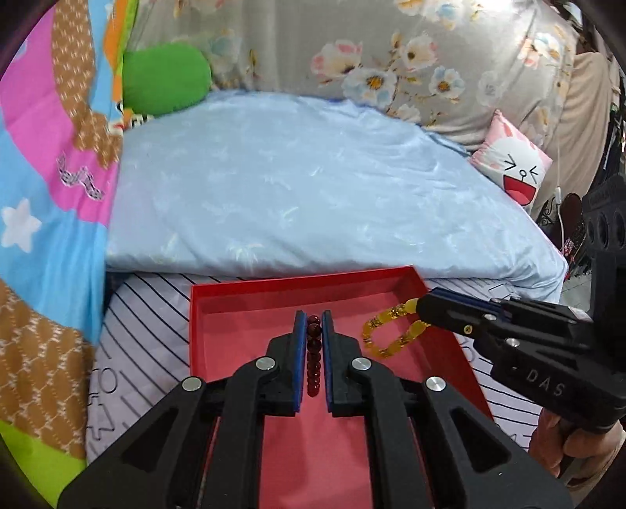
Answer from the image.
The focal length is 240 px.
[request] When you look at this photo, can you tell me which of the two, point 290,384 or point 116,337, is positioned farther away from the camera that took it?
[reply] Point 116,337.
[request] what depth is point 119,359 at
A rough figure will do. Write numbers in words.
[reply] Sixteen centimetres.
[request] What's the distance from my viewpoint to point 109,255? A rough figure will do. Write numbers in words.
[reply] Twenty centimetres.
[request] Is point 251,147 in excess of 70 centimetres from the lens?
[reply] No.
[request] What depth would a depth sensor at the camera report for point 427,107? A rough figure will do. Write numbers in words.
[reply] Eighty-two centimetres.
[request] i need the depth for point 132,229
A rough figure will do. Write numbers in words.
[reply] Twenty-three centimetres.
[request] How far is point 251,147 from point 290,384? A rough figure will do. Write numbers in words.
[reply] Forty-four centimetres.
